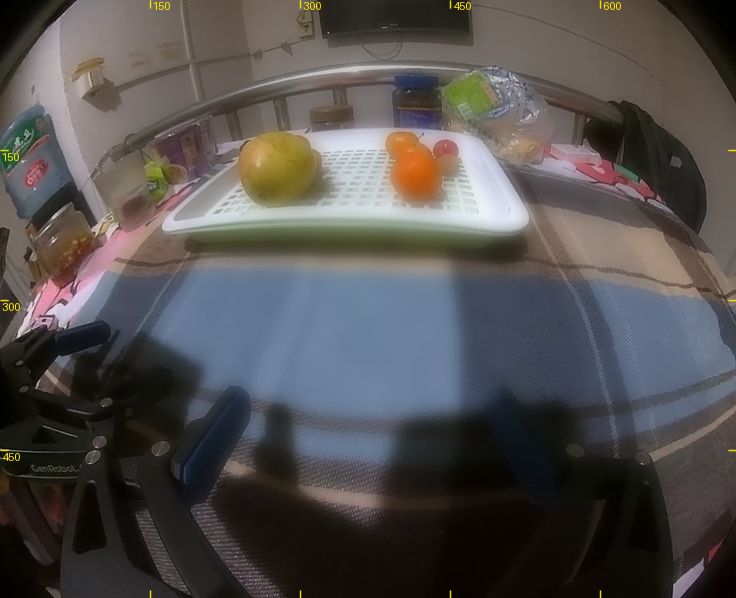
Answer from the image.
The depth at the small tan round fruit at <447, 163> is 25.3 centimeters.
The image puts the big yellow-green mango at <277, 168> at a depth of 19.9 centimeters.
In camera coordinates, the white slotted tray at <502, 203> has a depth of 19.1 centimeters.
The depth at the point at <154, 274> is 21.5 centimeters.
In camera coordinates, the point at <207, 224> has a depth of 19.1 centimeters.
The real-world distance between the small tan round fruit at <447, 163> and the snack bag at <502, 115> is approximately 17.3 centimeters.
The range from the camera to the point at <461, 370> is 13.5 centimeters.
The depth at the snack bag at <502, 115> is 29.8 centimeters.
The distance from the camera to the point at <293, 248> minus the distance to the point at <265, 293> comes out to 3.0 centimeters.
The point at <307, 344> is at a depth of 15.4 centimeters.
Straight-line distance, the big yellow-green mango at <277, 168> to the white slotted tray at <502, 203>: 17.9 centimeters.
